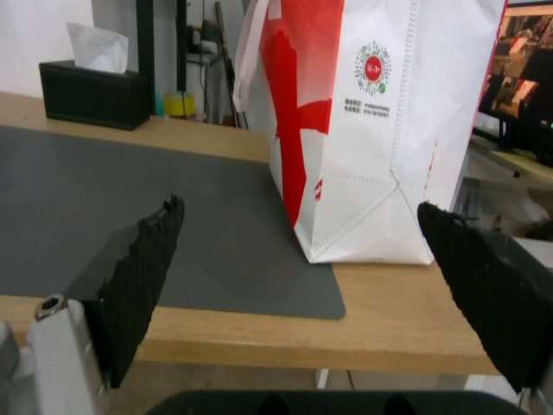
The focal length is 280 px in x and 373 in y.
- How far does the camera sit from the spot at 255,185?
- approx. 54.5 centimetres
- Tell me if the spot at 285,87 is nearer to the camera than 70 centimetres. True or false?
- true
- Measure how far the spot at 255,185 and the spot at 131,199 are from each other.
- approx. 21.6 centimetres
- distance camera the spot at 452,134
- approx. 35.1 centimetres
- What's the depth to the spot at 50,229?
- approx. 36.0 centimetres
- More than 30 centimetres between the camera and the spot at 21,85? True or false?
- true
